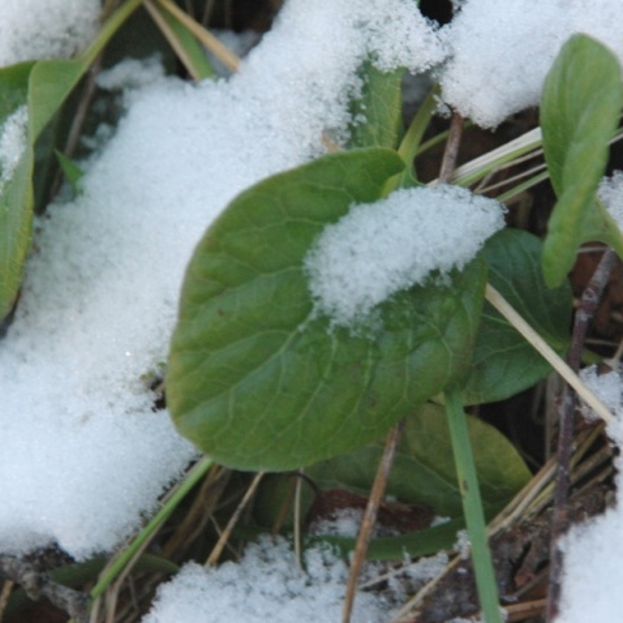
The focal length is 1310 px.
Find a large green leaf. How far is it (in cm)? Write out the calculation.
Location: (295, 349)
Edges: (203, 451), (402, 162)
Span in pixels = √((402 - 203)² + (451 - 162)²) = 351 px
Real span ≈ 4.0 cm
Distance = focal length × real span / span in pixels = 1310 × 4.0 / 351 = 14.9 cm
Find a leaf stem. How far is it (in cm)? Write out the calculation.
Location: (150, 528)
Edges: (90, 597), (209, 459)
Span in pixels = √((209 - 90)² + (597 - 459)²) = 182 px
Real span ≈ 2.3 cm
Distance = focal length × real span / span in pixels = 1310 × 2.3 / 182 = 16.6 cm
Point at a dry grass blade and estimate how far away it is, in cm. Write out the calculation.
Location: (548, 353)
Edges: (485, 287), (613, 421)
Span in pixels = √((613 - 485)² + (421 - 287)²) = 185 px
Real span ≈ 2.3 cm
Distance = focal length × real span / span in pixels = 1310 × 2.3 / 185 = 16.3 cm
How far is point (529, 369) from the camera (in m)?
0.164
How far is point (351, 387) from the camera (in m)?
0.152
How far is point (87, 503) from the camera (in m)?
0.167
